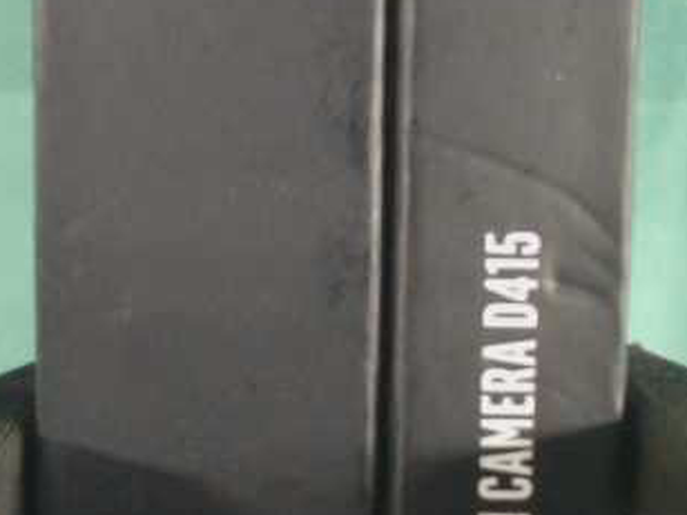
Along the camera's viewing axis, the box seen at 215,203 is 119 mm out.
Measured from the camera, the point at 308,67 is 118 mm away.
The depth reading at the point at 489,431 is 122 mm.
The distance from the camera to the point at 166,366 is 121 mm.
